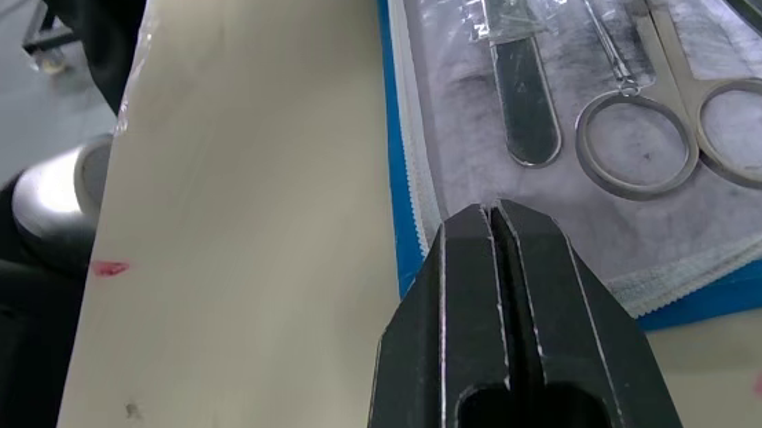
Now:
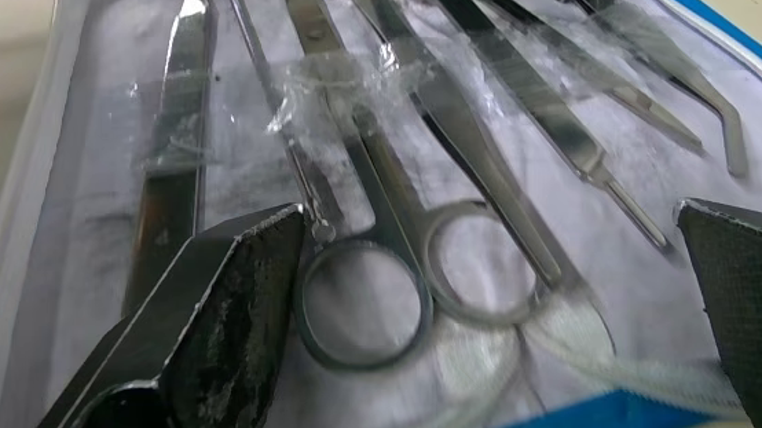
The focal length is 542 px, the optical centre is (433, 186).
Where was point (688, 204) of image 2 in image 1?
out of view
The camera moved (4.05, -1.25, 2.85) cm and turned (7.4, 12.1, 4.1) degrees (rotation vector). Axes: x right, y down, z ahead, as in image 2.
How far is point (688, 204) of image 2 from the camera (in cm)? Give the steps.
Same point in image 1: out of view, so can't triangulate
Estimated depth ~ 9.2 cm
